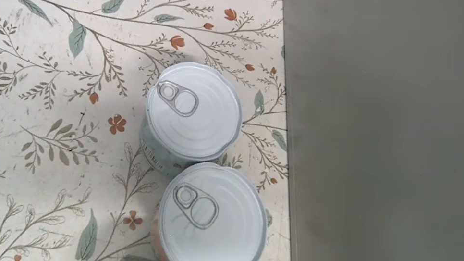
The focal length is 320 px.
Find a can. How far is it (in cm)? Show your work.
Pixel: (194, 115)
Opposite edges: (167, 68), (206, 161)
Apparent size = √((206 − 167)² + (161 − 68)²) = 101 px
True size ≈ 7.3 cm
Depth = focal length × true size ÷ apparent size = 320 × 7.3 ÷ 101 = 23.1 cm
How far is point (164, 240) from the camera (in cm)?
20.6
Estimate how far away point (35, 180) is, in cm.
25.8
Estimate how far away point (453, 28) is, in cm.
16.4
